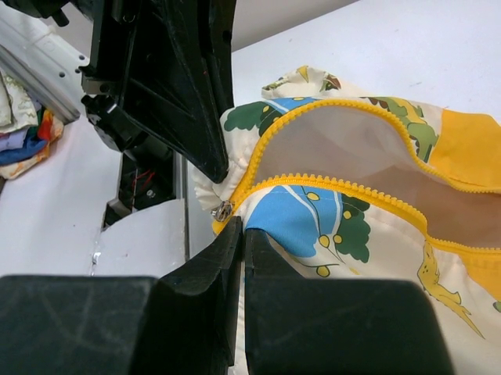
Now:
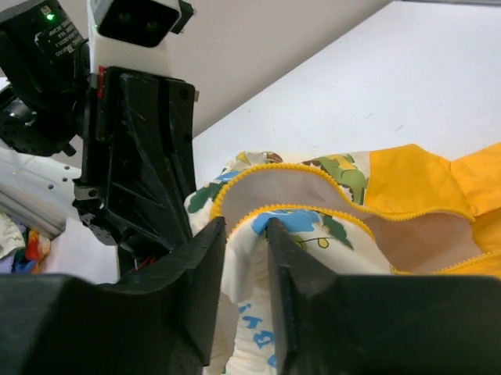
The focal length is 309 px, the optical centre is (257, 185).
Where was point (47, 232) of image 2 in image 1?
[62, 115]
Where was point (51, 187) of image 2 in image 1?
[62, 75]
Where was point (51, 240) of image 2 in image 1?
[64, 124]
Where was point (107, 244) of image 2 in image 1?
[112, 148]
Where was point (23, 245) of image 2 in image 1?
[36, 123]
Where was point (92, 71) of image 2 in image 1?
out of view
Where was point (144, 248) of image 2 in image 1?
[146, 161]
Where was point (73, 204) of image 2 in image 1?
[82, 100]
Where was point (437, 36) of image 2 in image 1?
out of view
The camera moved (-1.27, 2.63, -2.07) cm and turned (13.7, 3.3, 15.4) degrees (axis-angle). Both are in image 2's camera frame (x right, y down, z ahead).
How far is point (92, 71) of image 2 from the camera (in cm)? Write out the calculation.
In image 1: out of view, so can't triangulate
Estimated depth ~ 19.6 cm
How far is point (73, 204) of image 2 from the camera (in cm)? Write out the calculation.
In image 1: (82, 100)
Lens distortion: small
Corrected for the turn = (82, 100) rotated by (-13.7, -3.3, -15.4) degrees = (54, 226)
Parallax in y = 226 - 204 = 22 px
Pixels from centre = 226 - 185 = 41 px
Depth = (focal length * move down - pixels from centre * move ahead) / parallax = (309 * 2.63 - 41 * (-2.07)) / 22 = (812.67 - (-84.87)) / 22 = 897.54 / 22 = 40.8 cm
